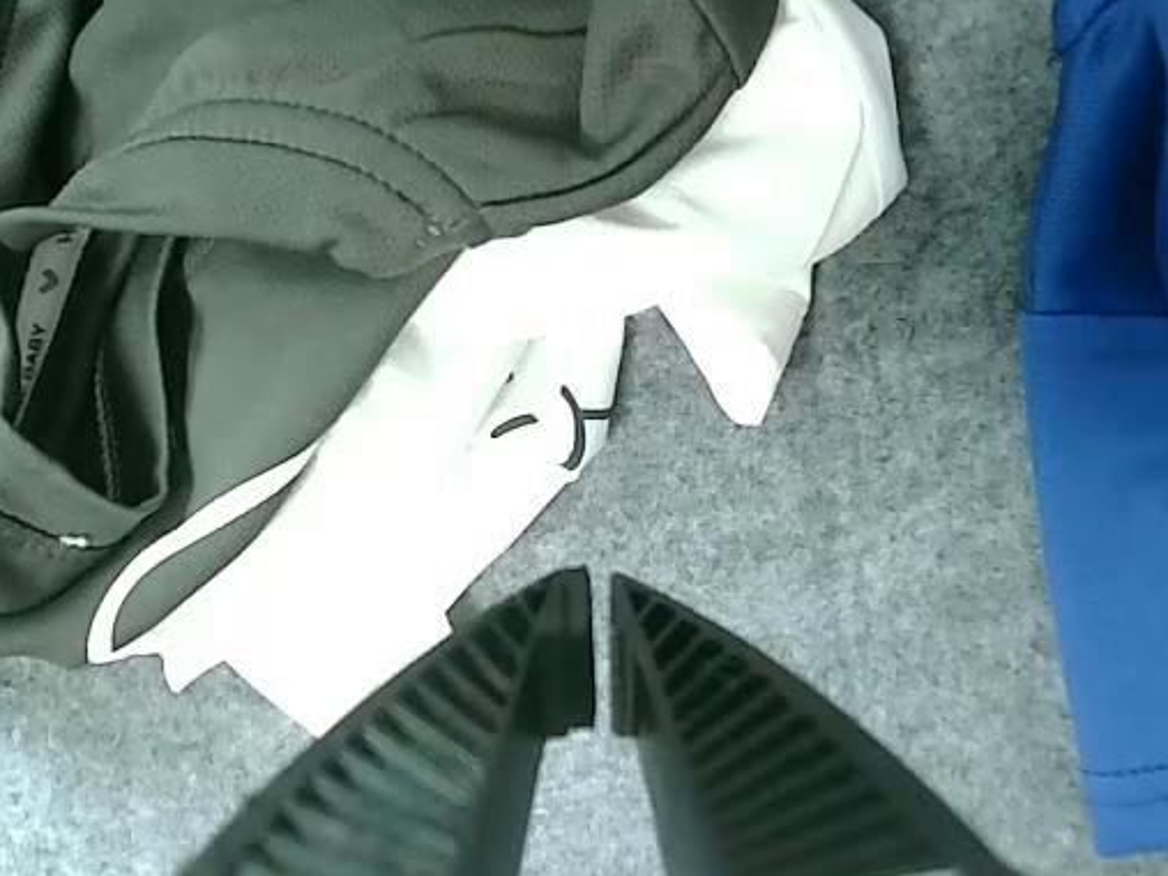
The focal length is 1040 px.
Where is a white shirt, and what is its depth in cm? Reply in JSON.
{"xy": [586, 349], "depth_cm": 20.7}
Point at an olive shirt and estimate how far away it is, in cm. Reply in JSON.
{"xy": [268, 123], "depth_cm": 17.1}
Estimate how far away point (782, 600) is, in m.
0.217
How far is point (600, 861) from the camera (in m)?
0.233
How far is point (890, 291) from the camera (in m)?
0.206
